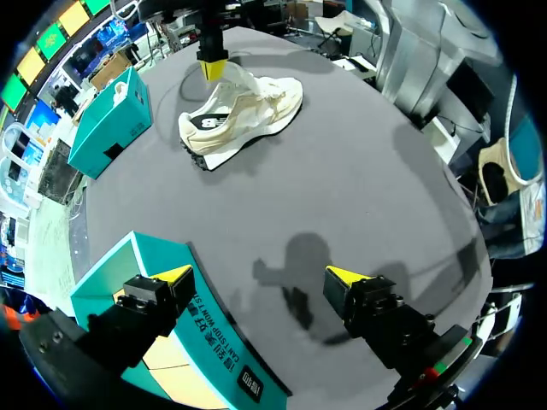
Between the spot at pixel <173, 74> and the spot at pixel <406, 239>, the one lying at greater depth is the spot at pixel <173, 74>.
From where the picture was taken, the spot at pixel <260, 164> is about 0.341 m away.
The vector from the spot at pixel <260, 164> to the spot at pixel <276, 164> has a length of 0.031 m.
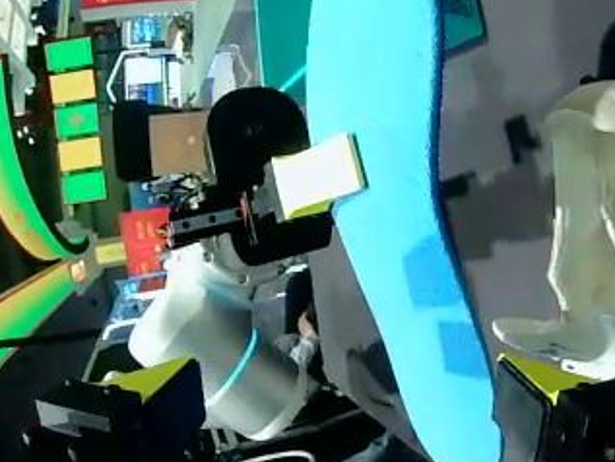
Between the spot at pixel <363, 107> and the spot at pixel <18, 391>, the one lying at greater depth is the spot at pixel <18, 391>.
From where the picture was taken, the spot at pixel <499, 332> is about 0.211 m away.
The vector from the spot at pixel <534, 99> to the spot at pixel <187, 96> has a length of 7.283 m.
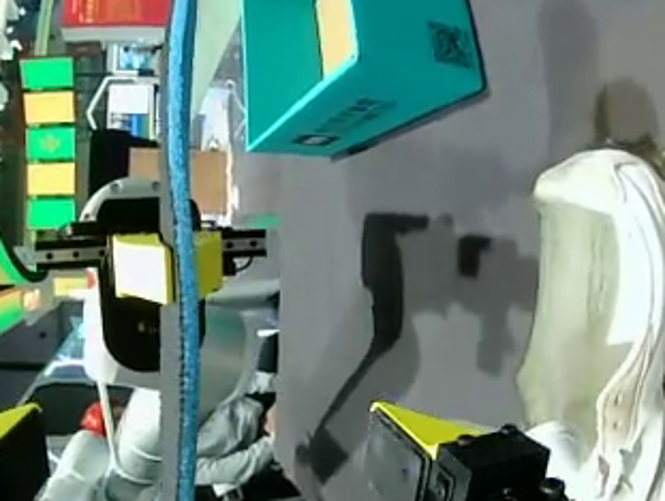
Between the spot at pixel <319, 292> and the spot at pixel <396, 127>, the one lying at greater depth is the spot at pixel <319, 292>.
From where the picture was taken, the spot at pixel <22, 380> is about 5.849 m away.
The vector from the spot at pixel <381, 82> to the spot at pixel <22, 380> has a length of 7.706 m.
